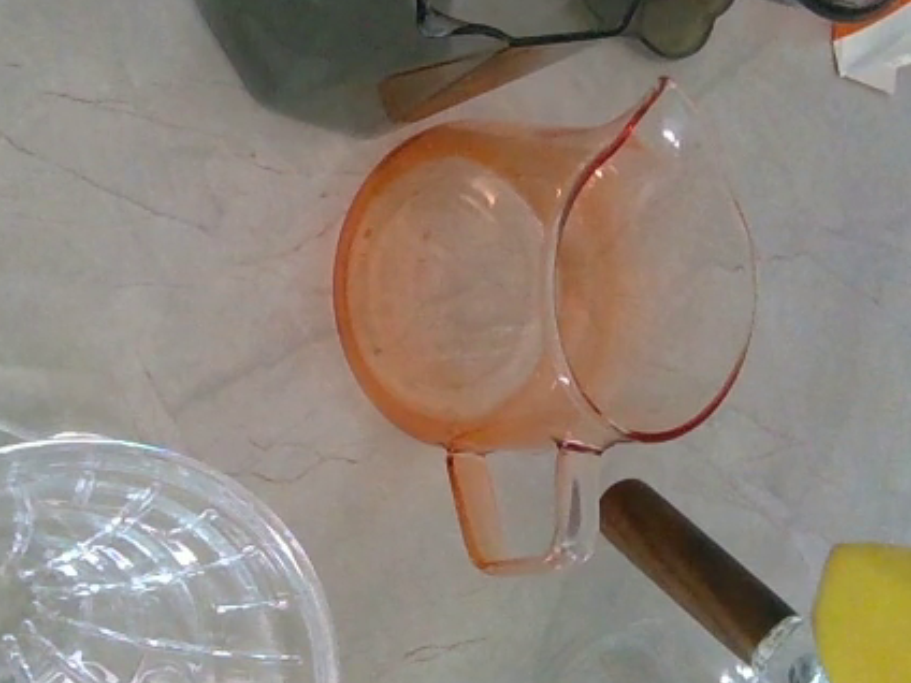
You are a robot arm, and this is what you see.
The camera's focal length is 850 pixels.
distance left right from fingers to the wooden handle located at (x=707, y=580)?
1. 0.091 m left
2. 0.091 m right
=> 2.
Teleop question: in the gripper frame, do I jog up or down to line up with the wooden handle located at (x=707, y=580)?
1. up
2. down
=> 2.
